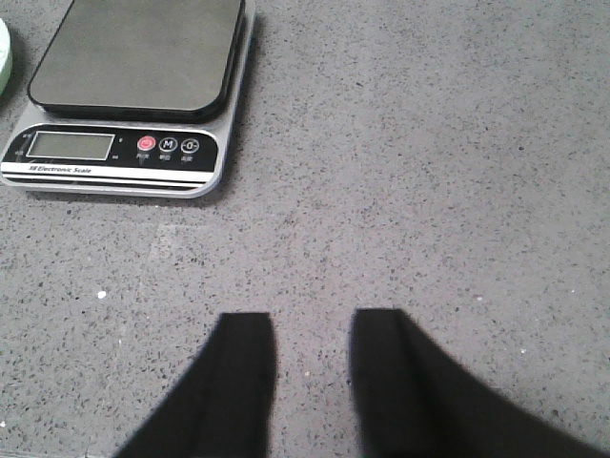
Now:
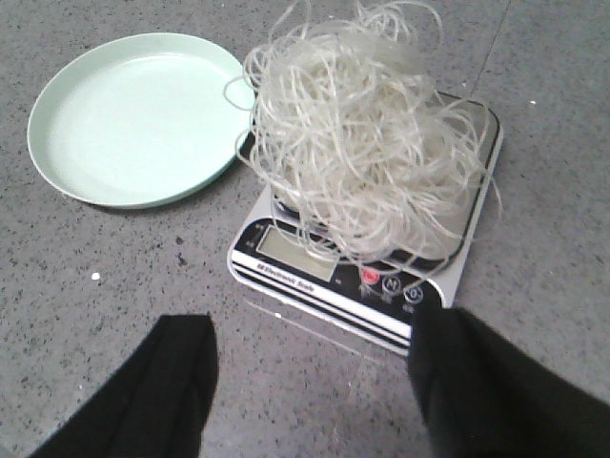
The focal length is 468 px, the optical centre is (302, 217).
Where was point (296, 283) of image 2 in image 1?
[72, 171]
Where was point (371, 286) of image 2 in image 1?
[148, 151]
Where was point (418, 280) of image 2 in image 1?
[193, 134]
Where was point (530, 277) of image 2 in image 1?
[303, 113]
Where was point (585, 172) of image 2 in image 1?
[338, 24]
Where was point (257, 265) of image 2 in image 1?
[29, 168]
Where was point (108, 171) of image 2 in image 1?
out of view
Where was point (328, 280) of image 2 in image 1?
[104, 158]
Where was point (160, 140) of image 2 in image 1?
out of view
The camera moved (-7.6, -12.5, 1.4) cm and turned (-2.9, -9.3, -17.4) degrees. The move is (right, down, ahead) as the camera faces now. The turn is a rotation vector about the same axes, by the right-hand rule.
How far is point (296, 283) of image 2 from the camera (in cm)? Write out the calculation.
In image 1: (72, 171)
Lens distortion: small
Corrected for the turn = (72, 171) rotated by (2.9, 9.3, 17.4) degrees = (183, 98)
Parallax in y = 98 - 283 = -185 px
Pixels from centre = 98 - 217 = -119 px
Depth = (focal length · move down - pixels from centre · move ahead) / parallax = (468 · (-12.5) - (-119) · 1.4) / (-185) = (-5850 - (-166.6)) / (-185) = -5683.4 / (-185) = 30.7 cm
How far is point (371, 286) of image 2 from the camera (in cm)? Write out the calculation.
In image 1: (148, 151)
Lens distortion: small
Corrected for the turn = (148, 151) rotated by (2.9, 9.3, 17.4) degrees = (256, 99)
Parallax in y = 99 - 286 = -187 px
Pixels from centre = 99 - 217 = -118 px
Depth = (focal length · move down - pixels from centre · move ahead) / parallax = (468 · (-12.5) - (-118) · 1.4) / (-187) = (-5850 - (-165.2)) / (-187) = -5684.8 / (-187) = 30.4 cm
